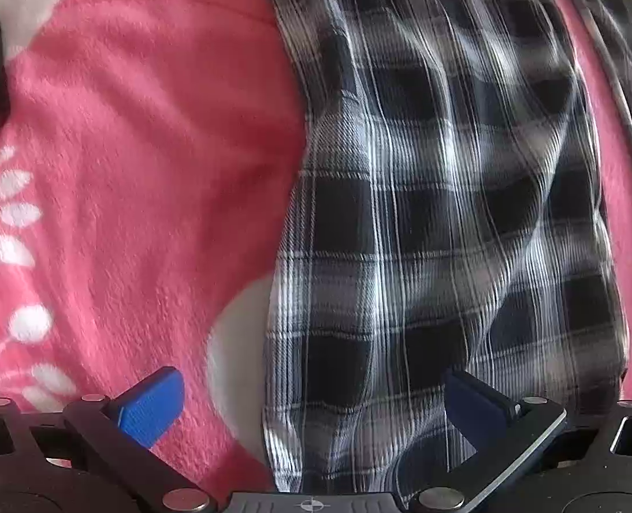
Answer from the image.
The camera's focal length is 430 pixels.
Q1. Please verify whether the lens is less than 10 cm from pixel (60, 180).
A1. No

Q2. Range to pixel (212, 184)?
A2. 18.7 cm

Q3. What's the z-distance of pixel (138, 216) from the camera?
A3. 17.9 cm

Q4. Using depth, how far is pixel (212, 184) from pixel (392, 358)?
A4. 11.3 cm

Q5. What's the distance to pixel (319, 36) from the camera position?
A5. 20.1 cm

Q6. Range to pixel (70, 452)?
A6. 7.8 cm

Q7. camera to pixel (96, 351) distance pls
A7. 17.2 cm

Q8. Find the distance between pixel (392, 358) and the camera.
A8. 19.5 cm

